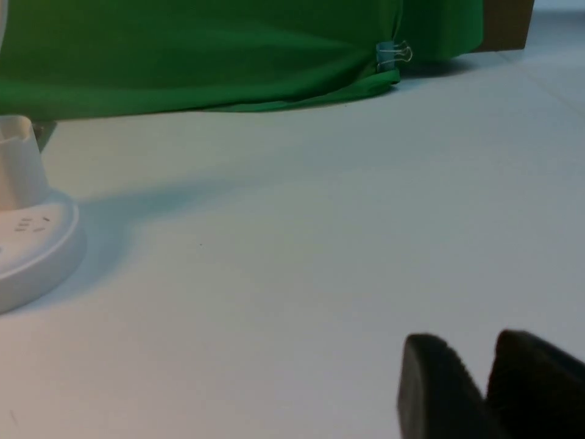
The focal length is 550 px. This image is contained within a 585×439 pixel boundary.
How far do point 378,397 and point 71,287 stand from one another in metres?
0.22

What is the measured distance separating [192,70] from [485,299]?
1.345 ft

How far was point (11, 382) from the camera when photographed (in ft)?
1.01

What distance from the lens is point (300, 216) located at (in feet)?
1.46

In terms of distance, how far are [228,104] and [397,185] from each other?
247 millimetres

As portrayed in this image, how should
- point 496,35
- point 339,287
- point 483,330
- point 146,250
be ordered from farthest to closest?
point 496,35, point 146,250, point 339,287, point 483,330

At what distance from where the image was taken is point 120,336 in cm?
33.6

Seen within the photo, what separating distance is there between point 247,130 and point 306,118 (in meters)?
0.07

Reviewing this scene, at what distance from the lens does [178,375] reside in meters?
0.31

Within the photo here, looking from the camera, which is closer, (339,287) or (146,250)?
(339,287)

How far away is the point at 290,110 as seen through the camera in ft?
2.05

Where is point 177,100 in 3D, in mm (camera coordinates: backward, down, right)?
(-627, -137, -132)

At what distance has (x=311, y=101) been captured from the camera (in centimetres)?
63.6

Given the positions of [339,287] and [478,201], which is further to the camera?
[478,201]

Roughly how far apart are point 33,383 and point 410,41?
0.55 metres

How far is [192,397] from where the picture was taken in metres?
0.30

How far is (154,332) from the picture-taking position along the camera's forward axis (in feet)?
1.11

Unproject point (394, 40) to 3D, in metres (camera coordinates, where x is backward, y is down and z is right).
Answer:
(-0.645, -0.205, 0.116)

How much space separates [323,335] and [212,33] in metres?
0.40

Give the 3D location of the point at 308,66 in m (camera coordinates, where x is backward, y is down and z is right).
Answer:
(-0.635, -0.175, 0.017)

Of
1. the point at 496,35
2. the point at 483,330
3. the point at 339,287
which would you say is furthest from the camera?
the point at 496,35

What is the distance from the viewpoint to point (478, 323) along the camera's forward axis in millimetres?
342
